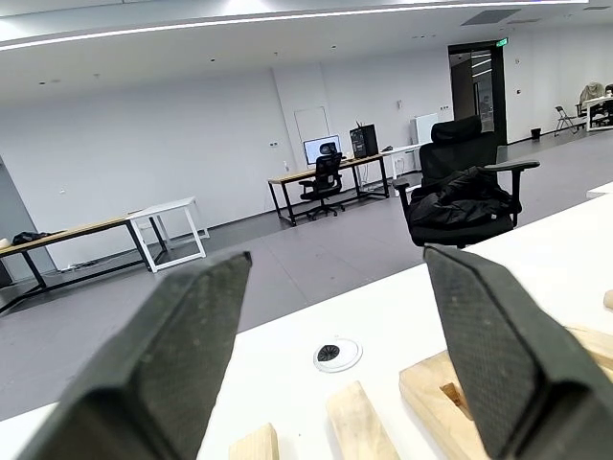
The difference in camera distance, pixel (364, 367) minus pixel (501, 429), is 0.276 meters.
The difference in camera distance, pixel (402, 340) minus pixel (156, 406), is 0.315 meters.
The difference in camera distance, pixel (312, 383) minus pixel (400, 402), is 0.050 meters.
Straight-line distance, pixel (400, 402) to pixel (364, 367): 0.064 meters.
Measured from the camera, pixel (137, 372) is 0.050 meters away.
